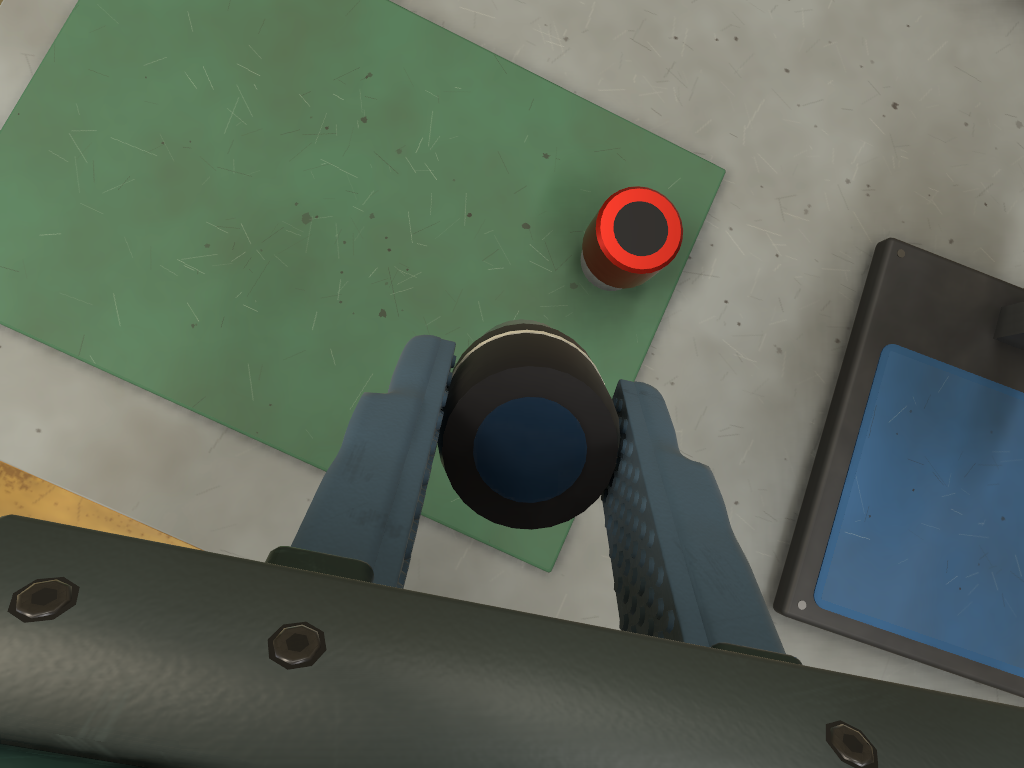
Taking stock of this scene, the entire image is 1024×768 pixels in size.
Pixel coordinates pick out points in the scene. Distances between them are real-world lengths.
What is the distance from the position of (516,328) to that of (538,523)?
44 mm

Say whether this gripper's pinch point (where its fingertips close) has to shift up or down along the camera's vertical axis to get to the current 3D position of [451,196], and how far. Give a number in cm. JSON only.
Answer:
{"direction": "up", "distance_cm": 11.8}

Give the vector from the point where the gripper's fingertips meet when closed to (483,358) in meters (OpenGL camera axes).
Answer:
(-0.009, 0.008, 0.020)

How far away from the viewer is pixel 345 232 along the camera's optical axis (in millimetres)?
401

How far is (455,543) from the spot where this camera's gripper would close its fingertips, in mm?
265

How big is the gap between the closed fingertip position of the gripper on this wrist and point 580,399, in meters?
0.03

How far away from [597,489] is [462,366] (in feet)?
0.12

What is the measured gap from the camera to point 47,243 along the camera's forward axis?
15.05 inches

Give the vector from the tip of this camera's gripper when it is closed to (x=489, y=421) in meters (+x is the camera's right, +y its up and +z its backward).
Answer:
(-0.008, -0.004, 0.026)

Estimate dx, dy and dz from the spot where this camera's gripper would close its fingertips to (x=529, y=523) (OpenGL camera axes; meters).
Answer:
(0.000, -0.025, 0.019)

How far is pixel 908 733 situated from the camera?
0.208 ft

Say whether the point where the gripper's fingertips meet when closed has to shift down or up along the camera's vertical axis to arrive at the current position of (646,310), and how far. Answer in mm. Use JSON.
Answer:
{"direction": "up", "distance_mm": 49}

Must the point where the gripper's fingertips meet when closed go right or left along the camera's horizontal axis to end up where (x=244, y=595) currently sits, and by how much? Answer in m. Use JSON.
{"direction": "left", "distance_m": 0.028}

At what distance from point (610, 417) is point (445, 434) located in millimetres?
32

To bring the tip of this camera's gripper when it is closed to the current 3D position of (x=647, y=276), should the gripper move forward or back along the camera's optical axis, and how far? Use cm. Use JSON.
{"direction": "forward", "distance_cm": 21.1}

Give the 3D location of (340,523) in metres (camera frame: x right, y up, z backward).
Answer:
(-0.023, -0.018, -0.088)

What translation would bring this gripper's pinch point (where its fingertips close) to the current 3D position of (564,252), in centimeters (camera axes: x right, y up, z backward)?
(2.9, 8.5, -26.2)

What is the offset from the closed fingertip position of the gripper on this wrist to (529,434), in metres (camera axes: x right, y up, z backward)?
(0.000, -0.007, 0.025)

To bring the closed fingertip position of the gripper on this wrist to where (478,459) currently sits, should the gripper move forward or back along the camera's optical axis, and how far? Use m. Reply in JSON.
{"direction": "back", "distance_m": 0.024}

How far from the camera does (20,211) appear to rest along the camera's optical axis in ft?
1.25
